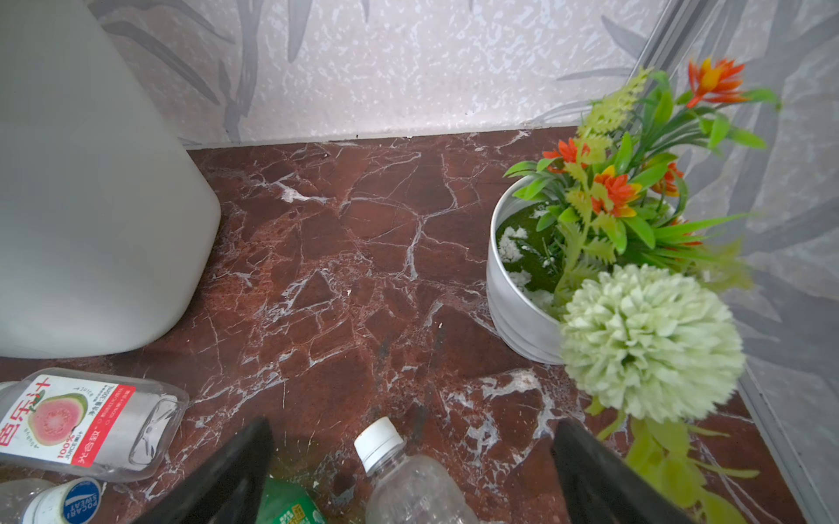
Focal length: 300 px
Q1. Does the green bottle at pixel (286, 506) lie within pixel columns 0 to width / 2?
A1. yes

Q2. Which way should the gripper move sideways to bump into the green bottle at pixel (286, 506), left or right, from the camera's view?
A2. left

